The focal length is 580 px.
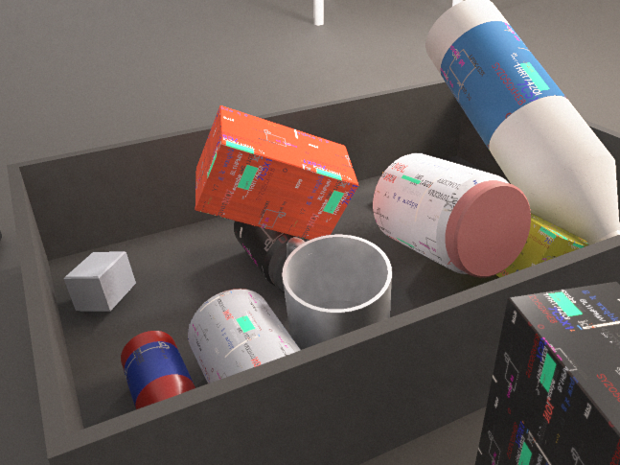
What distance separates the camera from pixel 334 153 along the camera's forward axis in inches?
21.99

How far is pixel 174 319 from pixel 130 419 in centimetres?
25.3

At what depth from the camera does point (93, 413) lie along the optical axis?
469mm

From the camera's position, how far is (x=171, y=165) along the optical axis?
0.672 metres

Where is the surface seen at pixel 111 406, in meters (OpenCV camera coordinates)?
(-0.162, 0.142, 0.475)

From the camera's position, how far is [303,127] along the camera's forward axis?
72.9 cm

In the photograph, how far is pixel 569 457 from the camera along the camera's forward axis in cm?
27.9

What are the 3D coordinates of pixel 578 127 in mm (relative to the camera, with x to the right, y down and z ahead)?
(248, -97, 545)

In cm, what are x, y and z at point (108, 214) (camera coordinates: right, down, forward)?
(-23.0, -2.1, 66.5)

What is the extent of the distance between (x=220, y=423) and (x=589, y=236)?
37.5cm

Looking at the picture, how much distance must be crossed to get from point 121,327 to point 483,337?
33.4 cm

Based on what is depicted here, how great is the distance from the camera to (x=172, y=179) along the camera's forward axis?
26.82 inches

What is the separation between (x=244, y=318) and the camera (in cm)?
45.1

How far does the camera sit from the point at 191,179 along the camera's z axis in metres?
0.692

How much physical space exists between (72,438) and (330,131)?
0.527 metres

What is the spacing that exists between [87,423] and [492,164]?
1.983 feet

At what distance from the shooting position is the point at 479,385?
0.453 meters
